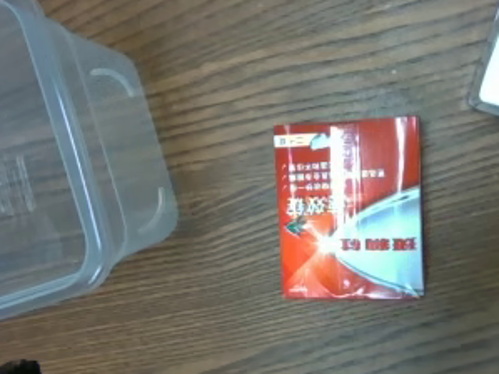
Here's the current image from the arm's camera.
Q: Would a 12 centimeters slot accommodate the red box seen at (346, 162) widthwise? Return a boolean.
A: true
